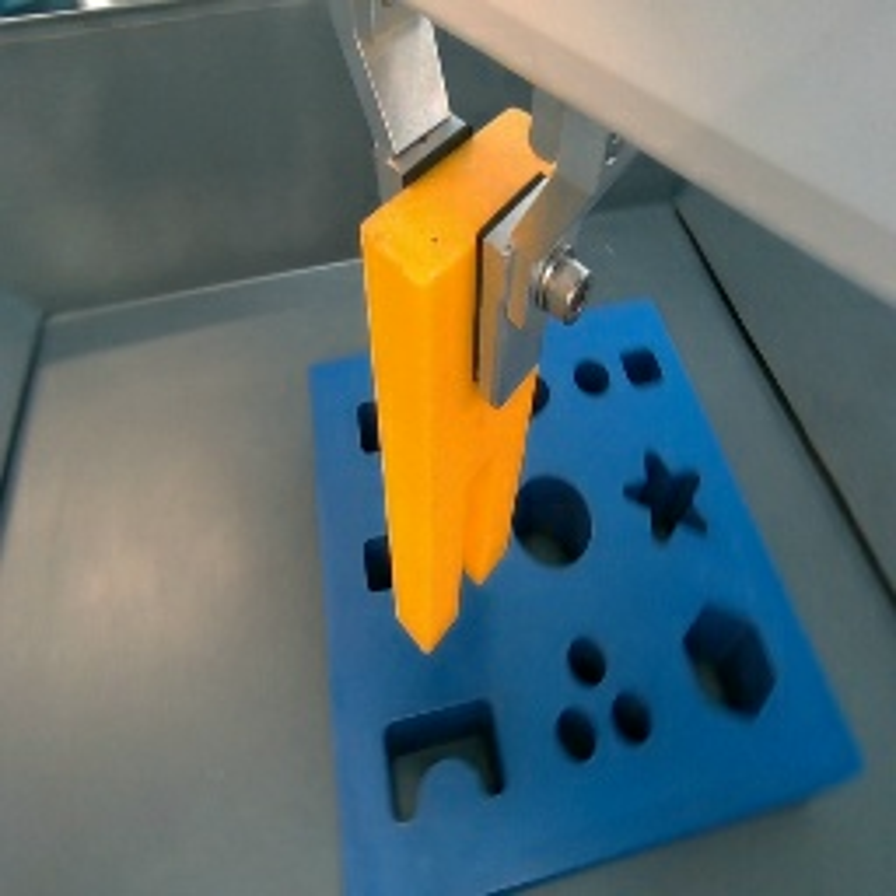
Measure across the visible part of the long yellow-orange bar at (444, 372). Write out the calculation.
Actual span ≈ 15.0 cm
Endpoints: (436, 646), (452, 156)
Apparent span = sqrt((452 - 436)^2 + (646 - 156)^2) = 490 px
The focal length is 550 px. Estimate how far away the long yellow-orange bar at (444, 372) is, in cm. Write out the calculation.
Distance = focal length * actual span / apparent span = 550 * 15.0 / 490 = 16.8 cm
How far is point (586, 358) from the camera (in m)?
0.341
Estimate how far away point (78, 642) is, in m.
0.312
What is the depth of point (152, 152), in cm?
38.5
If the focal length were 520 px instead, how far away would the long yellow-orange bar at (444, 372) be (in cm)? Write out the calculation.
Distance = focal length * actual span / apparent span = 520 * 15.0 / 490 = 15.9 cm
